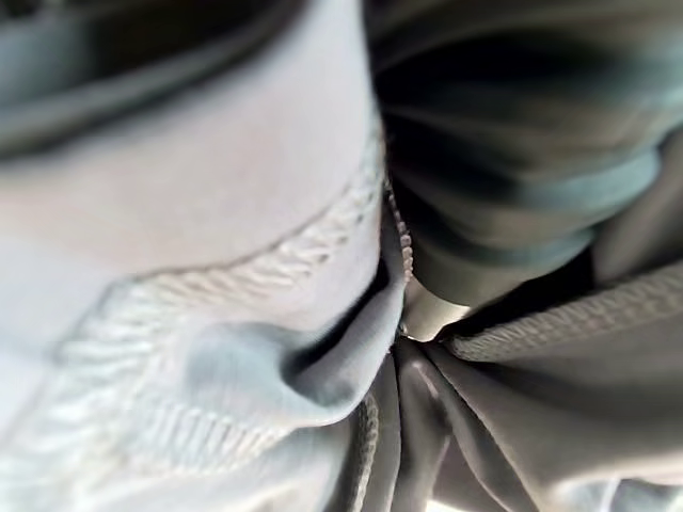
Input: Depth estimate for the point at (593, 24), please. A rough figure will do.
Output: 4 centimetres.
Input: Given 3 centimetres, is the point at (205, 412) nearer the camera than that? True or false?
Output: False.
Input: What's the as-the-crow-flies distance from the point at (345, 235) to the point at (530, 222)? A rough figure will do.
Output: 4 centimetres.
